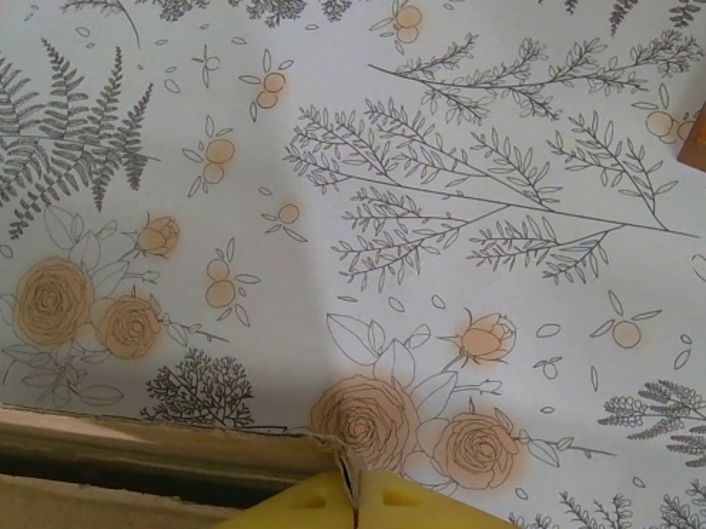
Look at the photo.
Input: In terms of distance to the camera, which is greater: the point at x=659, y=224 or the point at x=86, y=231?
Output: The point at x=86, y=231
Input: How far does the camera sit from the point at x=504, y=241?
Output: Approximately 20.6 centimetres
Input: Please tell me the depth of the point at x=173, y=109 as seen from the camera.
Output: Approximately 24.7 centimetres
Input: From the point at x=173, y=109, how far is the point at x=659, y=224?
Output: Approximately 20.1 centimetres
Input: How far do you reckon the point at x=598, y=168 is from the point at x=536, y=26?
Output: Approximately 6.3 centimetres
